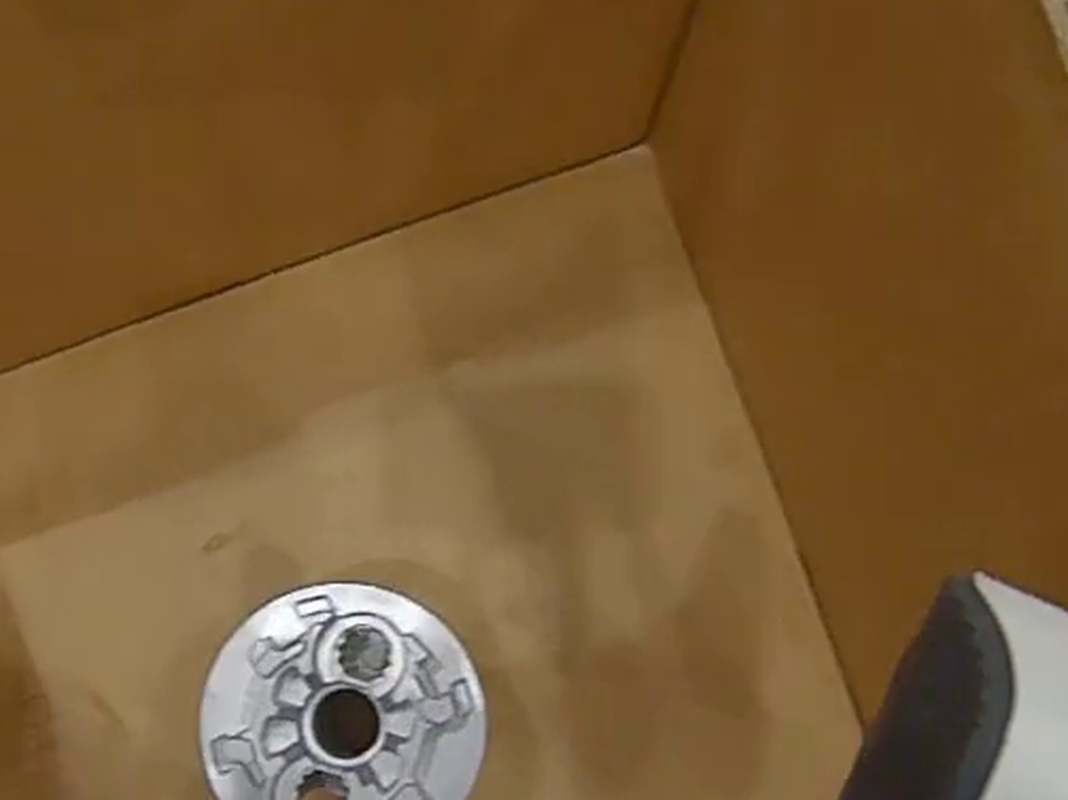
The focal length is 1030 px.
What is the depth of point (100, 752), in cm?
25.7
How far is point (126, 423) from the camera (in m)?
0.261
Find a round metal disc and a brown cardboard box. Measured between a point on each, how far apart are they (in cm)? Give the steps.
Round metal disc: at (340, 724), depth ≈ 21.0 cm
Brown cardboard box: at (538, 109), depth ≈ 23.2 cm
Difference in the image plane ≈ 14.3 cm
Depth difference = 23.2 − 21.0 = 2.2 cm
Total distance = √(difference in the image plane² + depth difference²) = √(14.3² + 2.2²) = 14.5 cm
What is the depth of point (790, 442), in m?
0.239
